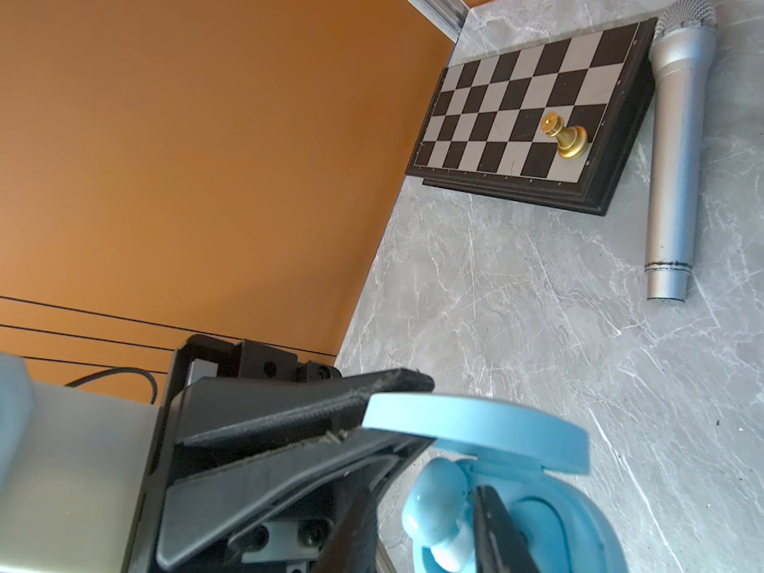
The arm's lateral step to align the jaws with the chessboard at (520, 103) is 4.4 in to the right.
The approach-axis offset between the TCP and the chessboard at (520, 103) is 16.3 in.
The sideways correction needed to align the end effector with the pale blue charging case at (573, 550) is 1.3 in to the right.
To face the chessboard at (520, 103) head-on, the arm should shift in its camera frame up.
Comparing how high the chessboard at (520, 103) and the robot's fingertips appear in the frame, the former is higher.
